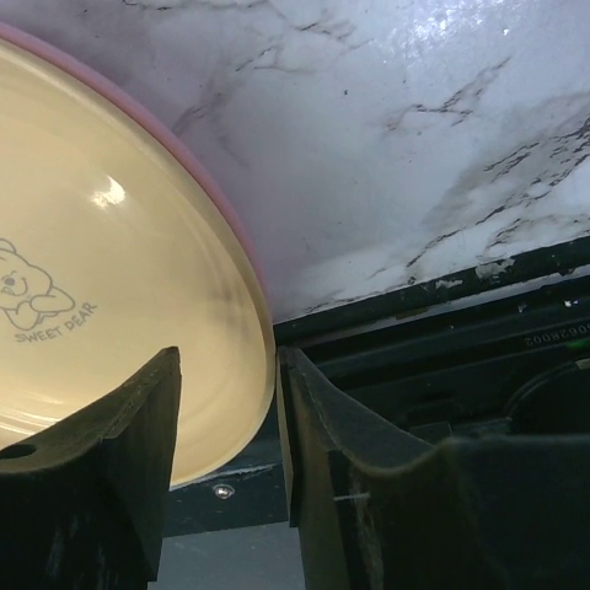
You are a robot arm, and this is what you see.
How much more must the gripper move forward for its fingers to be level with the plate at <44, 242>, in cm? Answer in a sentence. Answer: Projected onto the approach axis, the distance from the fingertips to the plate at <44, 242> comes to 3.5 centimeters.
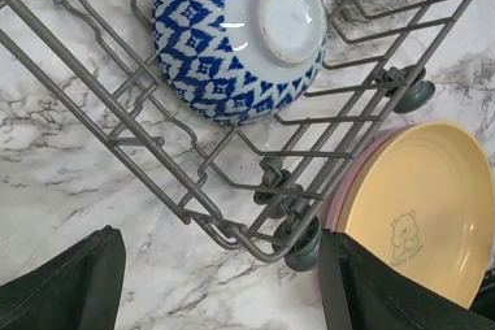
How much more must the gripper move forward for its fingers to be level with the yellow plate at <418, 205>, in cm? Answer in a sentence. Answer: Projected onto the approach axis, the distance from the fingertips to the yellow plate at <418, 205> comes to 18.1 centimeters.
